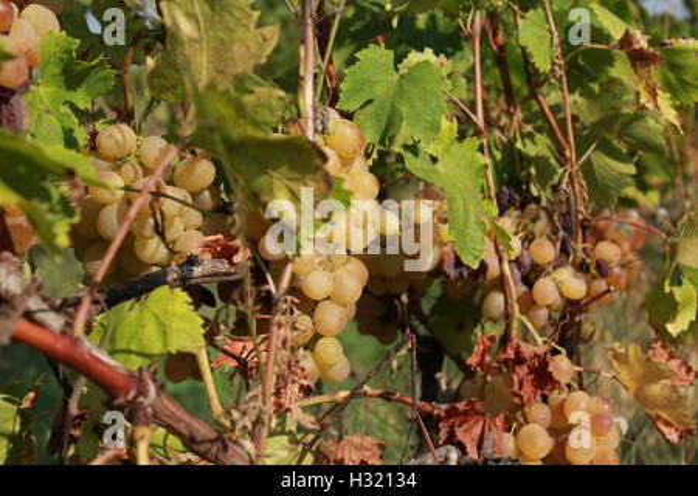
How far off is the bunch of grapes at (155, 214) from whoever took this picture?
approximately 66.9 centimetres

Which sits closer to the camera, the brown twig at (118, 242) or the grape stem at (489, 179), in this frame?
the brown twig

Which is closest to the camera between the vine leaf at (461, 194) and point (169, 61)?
point (169, 61)

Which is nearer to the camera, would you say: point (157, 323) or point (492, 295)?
point (157, 323)

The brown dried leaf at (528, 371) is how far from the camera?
approximately 79.8 centimetres

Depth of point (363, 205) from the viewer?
approximately 71.7 centimetres

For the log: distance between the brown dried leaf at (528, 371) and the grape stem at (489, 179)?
approximately 12.4 centimetres

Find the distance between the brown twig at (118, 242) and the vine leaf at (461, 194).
approximately 24.4 centimetres

